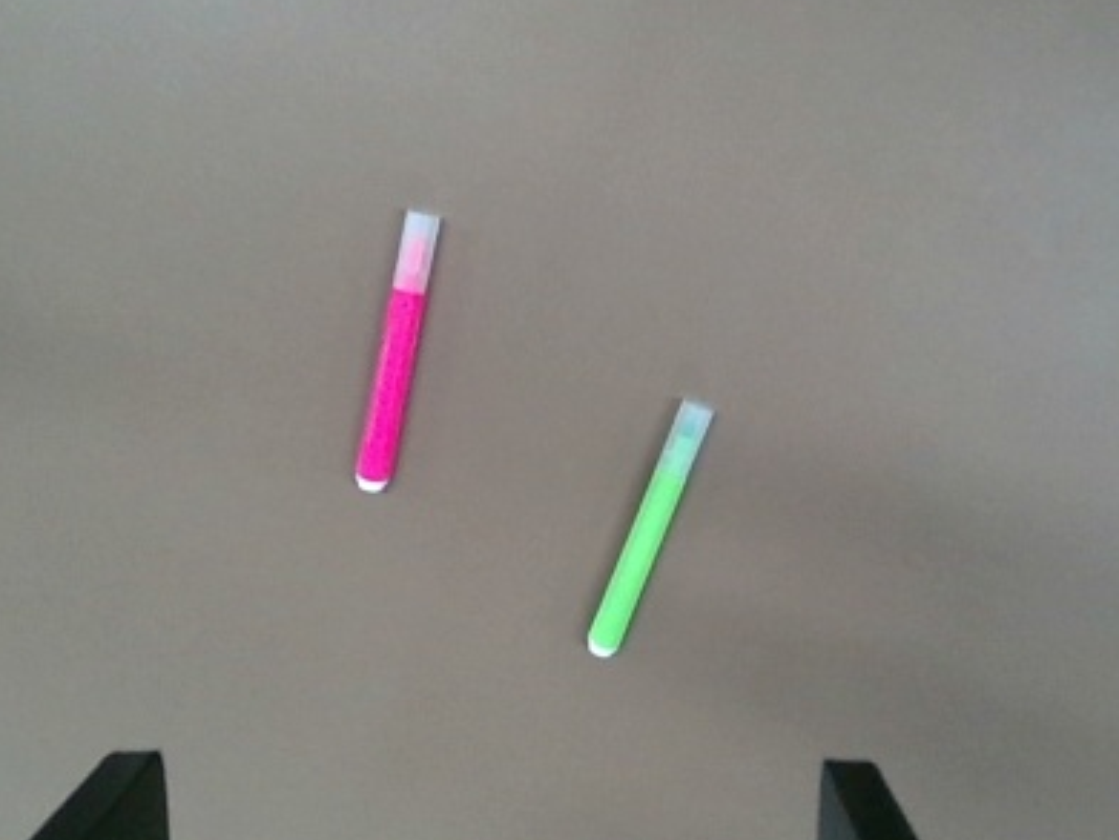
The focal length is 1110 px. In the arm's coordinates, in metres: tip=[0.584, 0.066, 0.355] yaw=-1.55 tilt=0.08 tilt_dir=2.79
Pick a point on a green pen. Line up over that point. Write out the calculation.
Green pen: pixel (649, 528)
Where the gripper would land: (568, 367)
Gap right in the picture ≈ 0.037 m
Gap up in the picture ≈ -0.077 m
Picture right, in the arm's axes = (cos(yaw), sin(yaw)) = (cos(-1.55), sin(-1.55)) = (0.021, -1.000)
Picture up, in the arm's axes = (-sin(yaw), cos(yaw)) = (1.000, 0.021)
Move = gap right × picture right + gap up × picture up = 0.037 × (0.021, -1.000) + (-0.077) × (1.000, 0.021) = (-0.076, -0.039) m
Goal = tip + move = (0.584, 0.066) + (-0.076, -0.039) = (0.508, 0.027) m
Length of the move = √((-0.076)² + (-0.039)²) = 0.085 m
Already lined up (within 0.02 m)? 0.085 ≥ 0.02, so no
